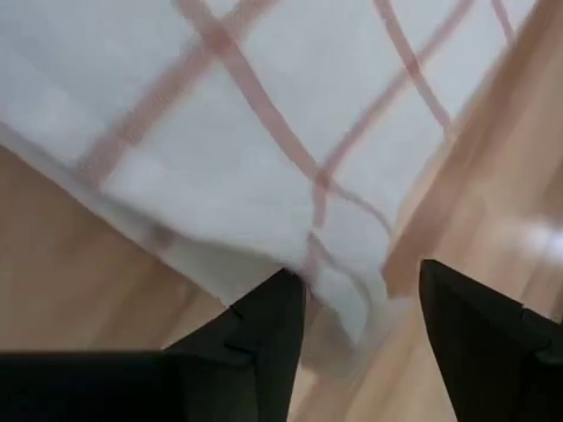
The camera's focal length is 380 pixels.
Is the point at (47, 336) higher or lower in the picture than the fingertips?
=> lower
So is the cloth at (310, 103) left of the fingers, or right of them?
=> left
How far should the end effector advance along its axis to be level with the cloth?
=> roughly 4.3 centimetres
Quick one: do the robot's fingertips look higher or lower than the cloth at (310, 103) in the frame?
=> lower
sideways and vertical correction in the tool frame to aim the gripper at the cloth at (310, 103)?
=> left 1.8 centimetres, up 4.6 centimetres
